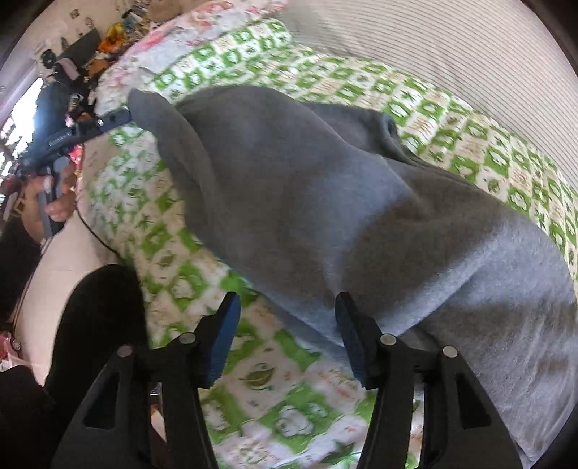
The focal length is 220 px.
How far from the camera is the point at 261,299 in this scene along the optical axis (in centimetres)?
17.8

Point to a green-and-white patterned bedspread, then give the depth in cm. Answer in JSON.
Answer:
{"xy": [253, 379], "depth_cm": 13.0}

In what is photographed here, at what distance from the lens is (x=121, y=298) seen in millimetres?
185

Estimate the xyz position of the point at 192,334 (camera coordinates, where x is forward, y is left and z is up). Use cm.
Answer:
(7.7, 3.7, -3.9)

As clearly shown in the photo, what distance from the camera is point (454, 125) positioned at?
0.686 ft

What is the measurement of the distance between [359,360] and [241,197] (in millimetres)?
148

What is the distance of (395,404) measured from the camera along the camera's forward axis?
44 mm

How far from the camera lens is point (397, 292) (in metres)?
0.115

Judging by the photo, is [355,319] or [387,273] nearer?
[355,319]

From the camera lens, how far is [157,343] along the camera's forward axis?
0.175 metres

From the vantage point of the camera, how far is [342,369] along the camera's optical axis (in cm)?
11.6

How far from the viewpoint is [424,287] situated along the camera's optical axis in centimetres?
10.8

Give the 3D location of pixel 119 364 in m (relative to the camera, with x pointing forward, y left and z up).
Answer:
(0.052, 0.060, -0.045)

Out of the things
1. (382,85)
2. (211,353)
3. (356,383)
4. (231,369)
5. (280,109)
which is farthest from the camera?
(382,85)

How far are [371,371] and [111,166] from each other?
1.506ft

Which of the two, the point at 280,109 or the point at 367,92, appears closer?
the point at 280,109

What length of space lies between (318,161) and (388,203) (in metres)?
0.062

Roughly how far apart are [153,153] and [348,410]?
0.396 metres
